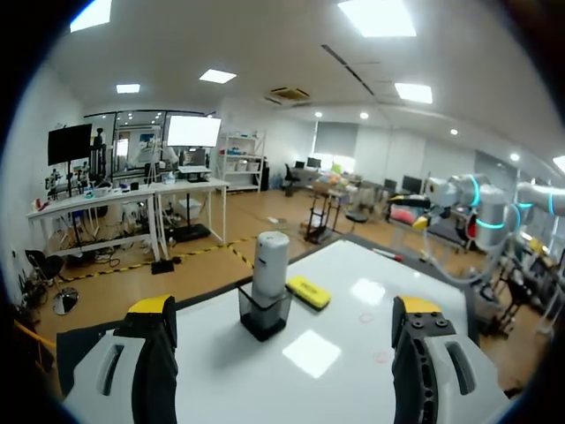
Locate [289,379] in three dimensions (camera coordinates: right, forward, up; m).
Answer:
(0.004, 0.219, -0.261)

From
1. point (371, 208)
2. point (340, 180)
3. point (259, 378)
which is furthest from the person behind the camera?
point (371, 208)

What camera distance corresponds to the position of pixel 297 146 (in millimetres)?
5612

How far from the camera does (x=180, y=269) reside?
5.062 feet

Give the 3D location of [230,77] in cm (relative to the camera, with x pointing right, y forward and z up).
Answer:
(-107.5, 272.6, 270.8)

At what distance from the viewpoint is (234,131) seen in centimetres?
434.9

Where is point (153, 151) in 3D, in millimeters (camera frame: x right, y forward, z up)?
(-1898, 2037, 948)

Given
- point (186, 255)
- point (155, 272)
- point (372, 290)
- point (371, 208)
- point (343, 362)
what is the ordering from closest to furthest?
1. point (343, 362)
2. point (372, 290)
3. point (155, 272)
4. point (186, 255)
5. point (371, 208)

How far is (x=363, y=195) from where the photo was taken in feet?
12.152

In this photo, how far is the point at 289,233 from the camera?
273.6 centimetres

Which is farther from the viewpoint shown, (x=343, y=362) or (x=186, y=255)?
(x=186, y=255)

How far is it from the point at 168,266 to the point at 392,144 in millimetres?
5129

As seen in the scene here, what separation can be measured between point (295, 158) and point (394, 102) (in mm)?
3536

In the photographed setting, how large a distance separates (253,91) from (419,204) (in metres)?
4.423

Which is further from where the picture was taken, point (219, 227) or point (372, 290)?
point (219, 227)

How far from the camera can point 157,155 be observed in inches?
83.82

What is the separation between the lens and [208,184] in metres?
1.776

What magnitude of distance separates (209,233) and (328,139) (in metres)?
4.562

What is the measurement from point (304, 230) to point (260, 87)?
3.181m

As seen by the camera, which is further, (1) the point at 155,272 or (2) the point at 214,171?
(2) the point at 214,171

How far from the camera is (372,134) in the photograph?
14.097 feet

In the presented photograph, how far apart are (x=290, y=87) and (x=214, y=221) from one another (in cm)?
306.8

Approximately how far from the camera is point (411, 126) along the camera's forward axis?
3437 mm
